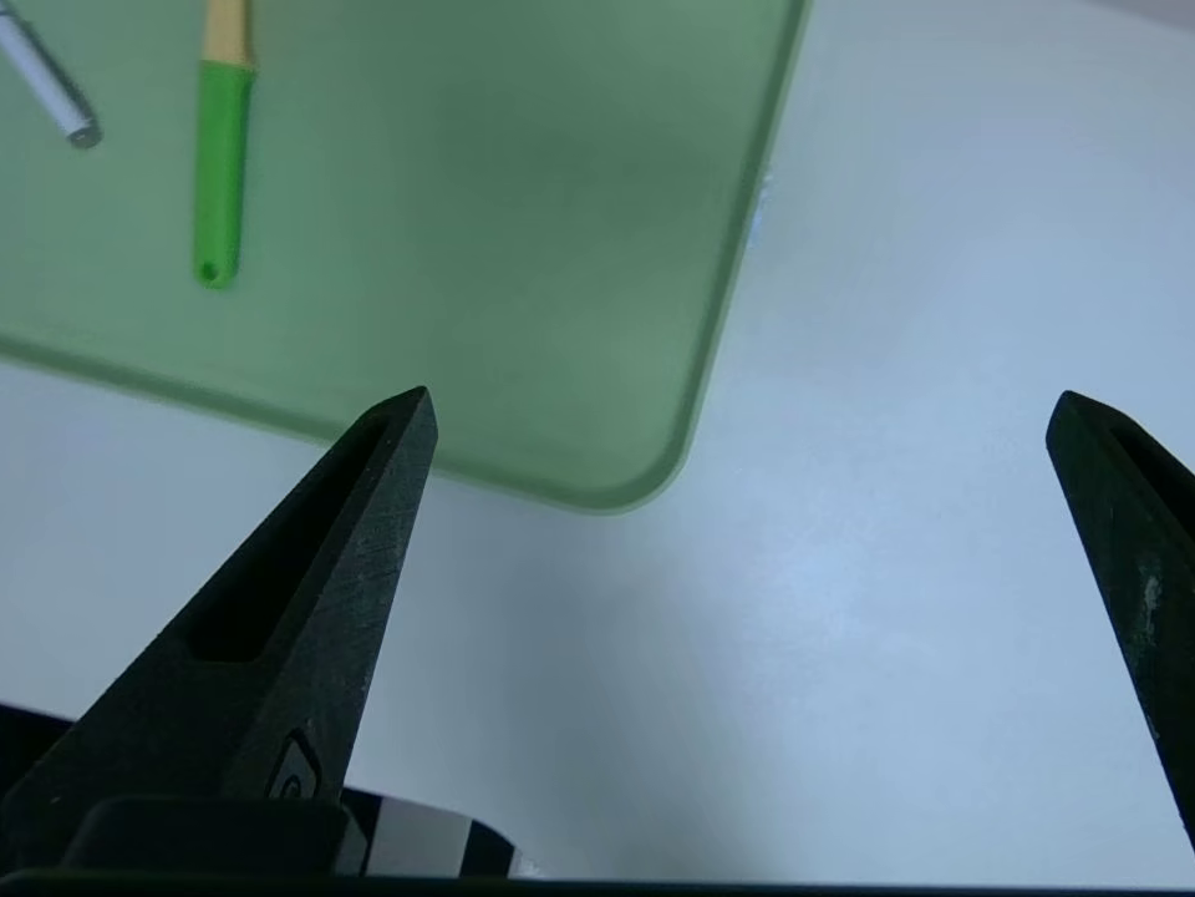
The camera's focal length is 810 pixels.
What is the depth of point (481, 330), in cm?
30.3
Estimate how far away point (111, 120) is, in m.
0.289
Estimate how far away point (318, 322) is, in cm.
30.1
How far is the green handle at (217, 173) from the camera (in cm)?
28.0
